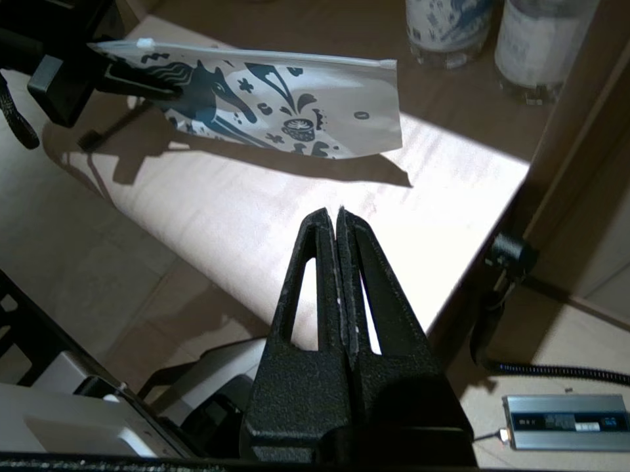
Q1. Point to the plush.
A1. I don't see any plush in this image.

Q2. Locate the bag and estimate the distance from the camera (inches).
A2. x=283, y=98, 10.8 inches

